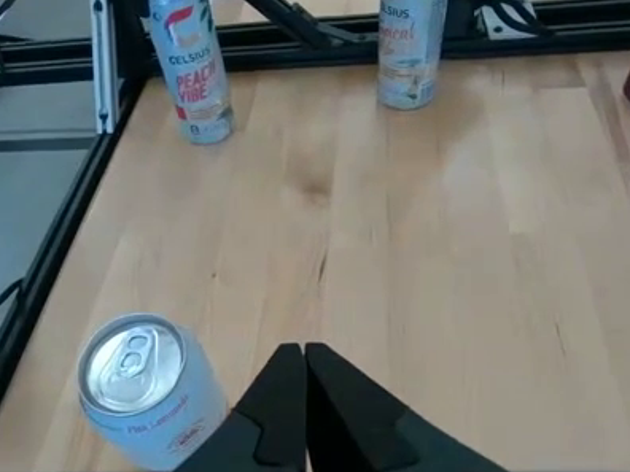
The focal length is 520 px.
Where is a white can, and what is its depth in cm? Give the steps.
Position in the image: (404, 46)
Edges: (380, 50), (440, 52)
Apparent span = √((440 − 380)² + (52 − 50)²) = 60 px
True span ≈ 5.4 cm
Depth = focal length × true span ÷ apparent span = 520 × 5.4 ÷ 60 = 46.8 cm
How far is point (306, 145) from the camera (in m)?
0.509
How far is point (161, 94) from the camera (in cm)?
60.6
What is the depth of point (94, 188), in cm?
52.8
